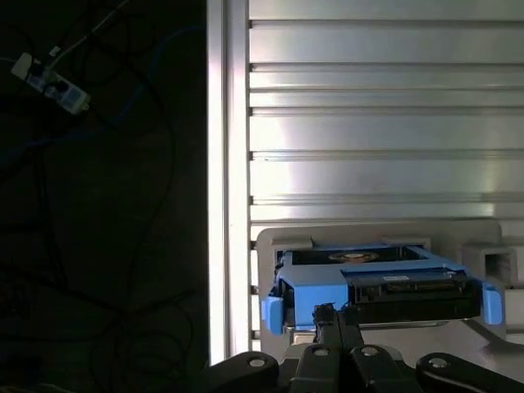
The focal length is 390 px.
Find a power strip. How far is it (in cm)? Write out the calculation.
Location: (72, 99)
Endpoints: (17, 62), (87, 108)
Span in pixels = sqrt((87 - 17)**2 + (108 - 62)**2) = 84 px
Physical span ~ 23.0 cm
Depth = focal length * physical span / span in pixels = 390 * 23.0 / 84 = 106.8 cm
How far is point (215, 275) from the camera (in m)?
0.340
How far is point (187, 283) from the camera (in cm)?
113.2
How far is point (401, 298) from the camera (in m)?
0.191
